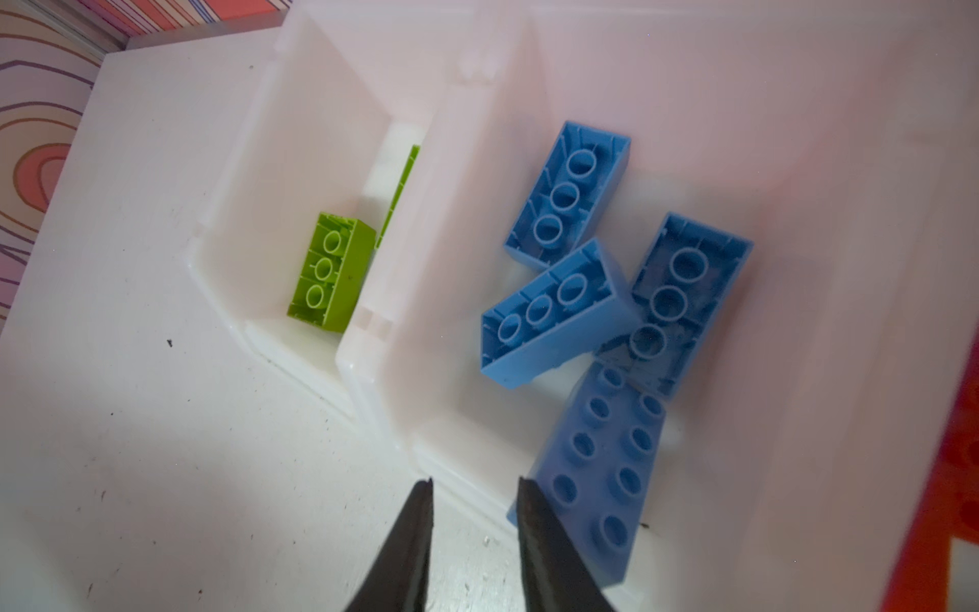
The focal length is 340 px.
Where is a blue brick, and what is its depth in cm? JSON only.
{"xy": [586, 164], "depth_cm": 15.9}
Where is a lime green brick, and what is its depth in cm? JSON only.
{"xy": [341, 247], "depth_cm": 20.6}
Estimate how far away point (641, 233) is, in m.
0.16
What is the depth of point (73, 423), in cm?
32.0
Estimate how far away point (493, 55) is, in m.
0.12
